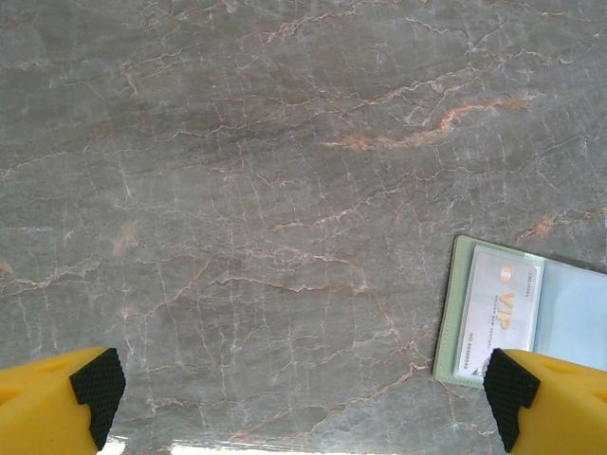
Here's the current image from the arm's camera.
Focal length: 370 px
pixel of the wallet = x=569, y=313
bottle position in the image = not visible
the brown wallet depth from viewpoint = brown wallet not visible
